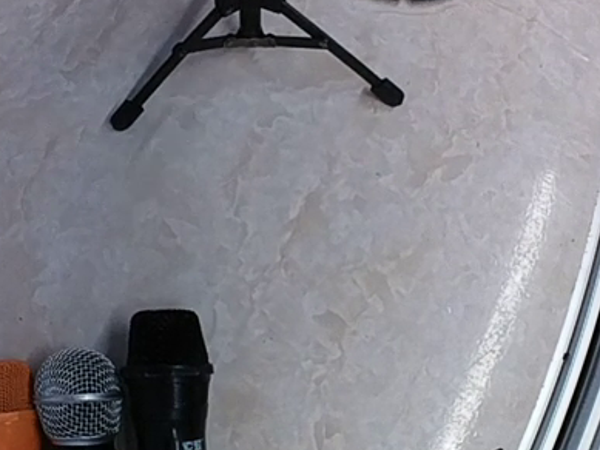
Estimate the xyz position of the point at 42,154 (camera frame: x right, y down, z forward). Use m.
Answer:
(-0.172, -0.048, 0.337)

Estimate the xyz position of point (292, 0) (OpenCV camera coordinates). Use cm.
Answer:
(-0.4, -16.8, 38.6)

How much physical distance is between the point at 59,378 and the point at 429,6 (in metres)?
0.364

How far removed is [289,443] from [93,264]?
0.159 meters

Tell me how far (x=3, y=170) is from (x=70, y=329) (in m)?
0.122

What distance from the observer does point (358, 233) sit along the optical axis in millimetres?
335

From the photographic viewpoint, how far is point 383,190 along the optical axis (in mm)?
345

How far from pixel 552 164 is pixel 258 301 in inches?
8.97

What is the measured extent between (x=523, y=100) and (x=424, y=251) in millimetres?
145

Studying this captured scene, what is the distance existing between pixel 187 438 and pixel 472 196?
231mm

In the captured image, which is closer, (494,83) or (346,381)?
(346,381)

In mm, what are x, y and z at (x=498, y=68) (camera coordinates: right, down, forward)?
(151, -117, 382)

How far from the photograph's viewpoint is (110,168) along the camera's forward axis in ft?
1.104

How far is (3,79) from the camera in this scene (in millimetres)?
353

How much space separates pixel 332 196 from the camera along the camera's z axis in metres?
0.341

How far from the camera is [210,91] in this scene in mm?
358

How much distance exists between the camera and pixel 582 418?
311 mm

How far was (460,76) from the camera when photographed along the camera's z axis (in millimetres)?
377

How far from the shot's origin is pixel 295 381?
30.6cm

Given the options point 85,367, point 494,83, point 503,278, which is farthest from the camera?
point 494,83

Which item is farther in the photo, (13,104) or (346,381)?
(13,104)

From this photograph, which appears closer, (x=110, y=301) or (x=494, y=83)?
(x=110, y=301)

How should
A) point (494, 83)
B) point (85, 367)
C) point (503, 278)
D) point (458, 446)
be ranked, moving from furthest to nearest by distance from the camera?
point (494, 83), point (503, 278), point (458, 446), point (85, 367)
